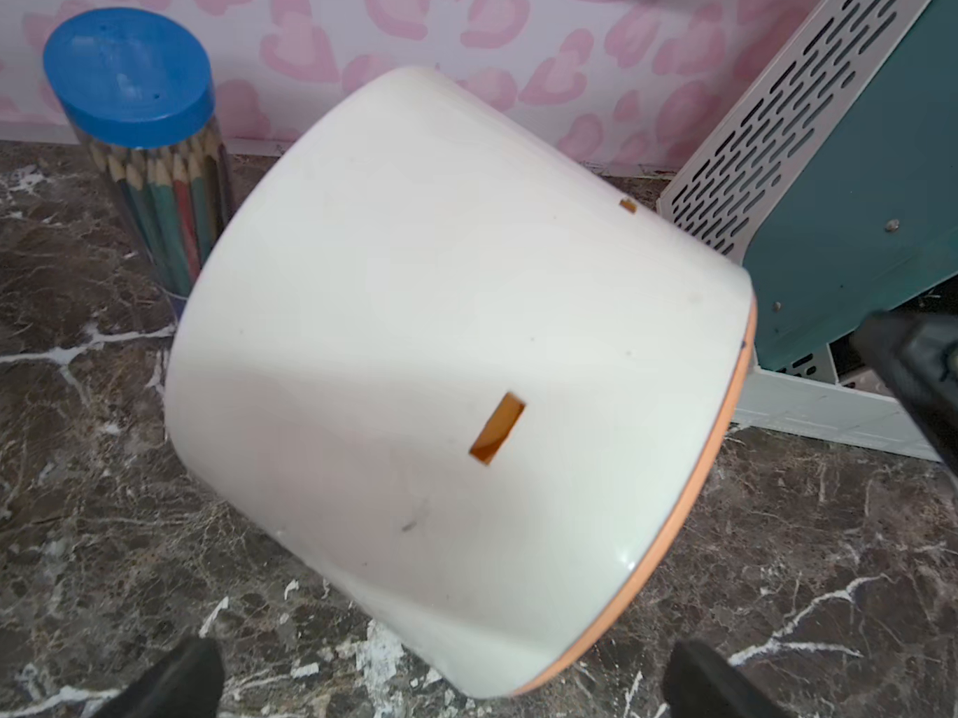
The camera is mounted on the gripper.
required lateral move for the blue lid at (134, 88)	left
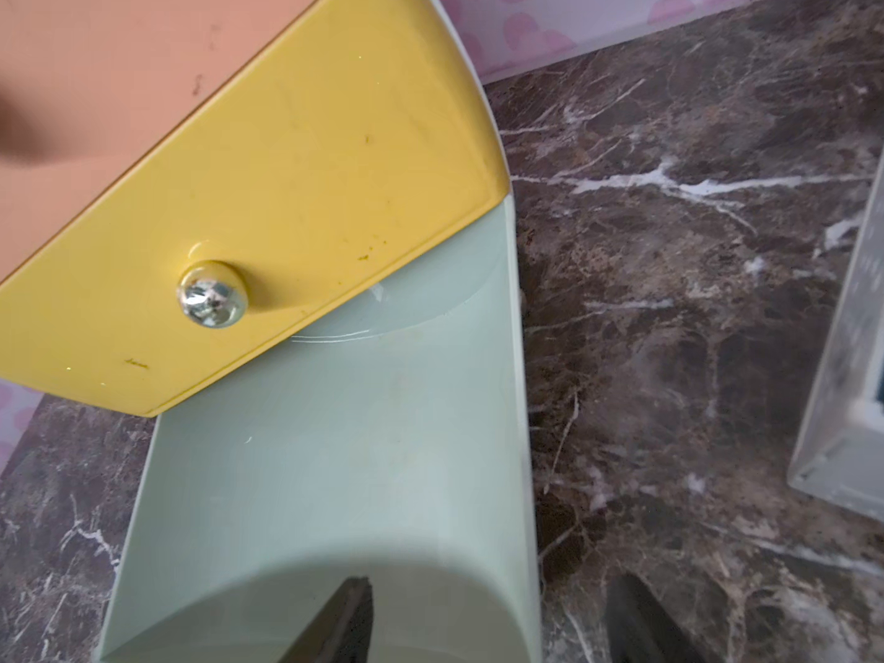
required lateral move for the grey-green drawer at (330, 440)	left
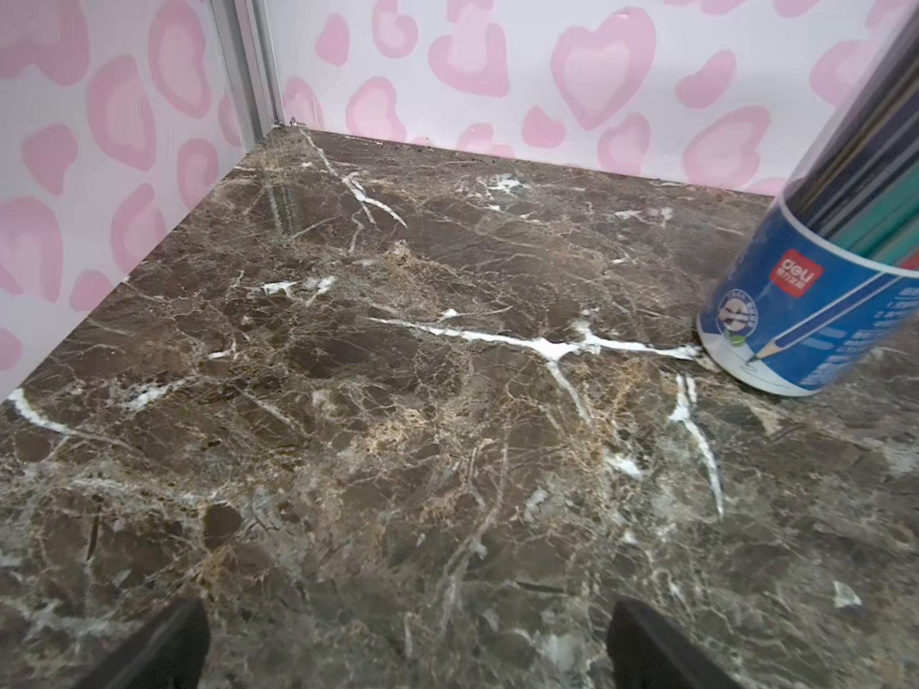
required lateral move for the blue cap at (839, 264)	right
